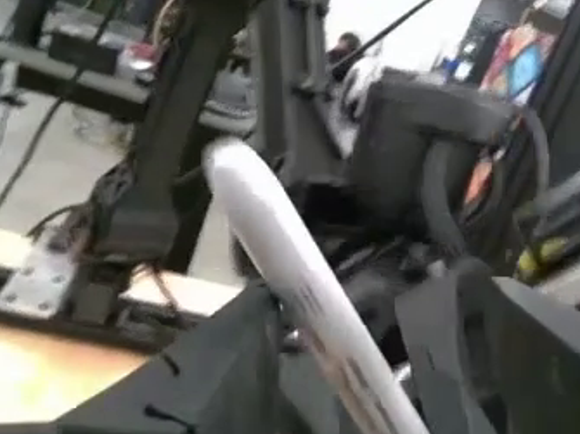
From the viewpoint of this shot, is the point at (x=180, y=251) under 200cm away?

Yes.

If I'm looking through this camera, how far away is the point at (x=142, y=90), in cm?

About 102.1cm.

how far away is the point at (x=196, y=40) from the point at (x=167, y=365)
(in cm)

About 41.1cm.

Where along the depth axis is the point at (x=167, y=365), counting from the camera, in cm?

About 7.2cm.

Checking: how far is the point at (x=51, y=19) from the point at (x=142, y=90), in cm?

About 19.8cm.

